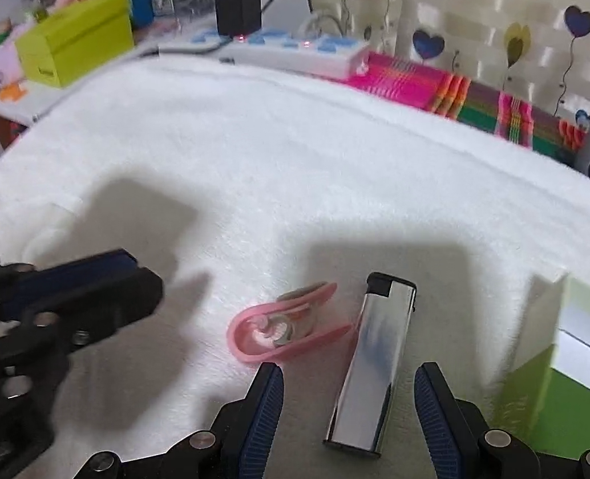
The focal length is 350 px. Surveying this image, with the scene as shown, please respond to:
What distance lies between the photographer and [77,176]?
221 millimetres

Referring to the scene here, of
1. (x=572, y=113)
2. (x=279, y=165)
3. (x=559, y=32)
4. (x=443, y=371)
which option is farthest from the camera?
(x=572, y=113)

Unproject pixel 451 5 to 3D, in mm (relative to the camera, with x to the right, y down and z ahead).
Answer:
(200, -341, 379)

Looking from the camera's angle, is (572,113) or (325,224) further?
(572,113)

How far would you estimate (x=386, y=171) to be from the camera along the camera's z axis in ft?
0.660

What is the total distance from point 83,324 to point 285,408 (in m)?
0.080

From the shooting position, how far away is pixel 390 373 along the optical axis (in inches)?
4.89

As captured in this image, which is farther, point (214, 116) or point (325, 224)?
point (214, 116)

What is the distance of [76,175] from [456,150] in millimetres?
270

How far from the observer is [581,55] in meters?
0.300

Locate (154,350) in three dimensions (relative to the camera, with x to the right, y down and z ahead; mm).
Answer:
(-63, 47, 140)

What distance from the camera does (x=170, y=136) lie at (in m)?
0.237

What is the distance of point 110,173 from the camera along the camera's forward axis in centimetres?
21.7

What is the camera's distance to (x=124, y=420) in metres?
0.120

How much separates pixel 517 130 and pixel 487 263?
0.203 m

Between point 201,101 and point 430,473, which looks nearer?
point 430,473

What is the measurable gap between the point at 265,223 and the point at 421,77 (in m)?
0.274

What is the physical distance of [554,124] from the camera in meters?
0.294

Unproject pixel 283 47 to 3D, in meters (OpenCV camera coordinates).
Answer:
(-0.018, -0.202, 0.329)

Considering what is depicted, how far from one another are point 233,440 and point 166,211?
143 mm

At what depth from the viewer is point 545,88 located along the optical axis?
374 millimetres

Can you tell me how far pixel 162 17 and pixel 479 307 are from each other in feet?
2.308

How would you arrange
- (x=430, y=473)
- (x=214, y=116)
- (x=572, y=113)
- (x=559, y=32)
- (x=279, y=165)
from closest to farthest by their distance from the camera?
(x=430, y=473) < (x=279, y=165) < (x=214, y=116) < (x=559, y=32) < (x=572, y=113)
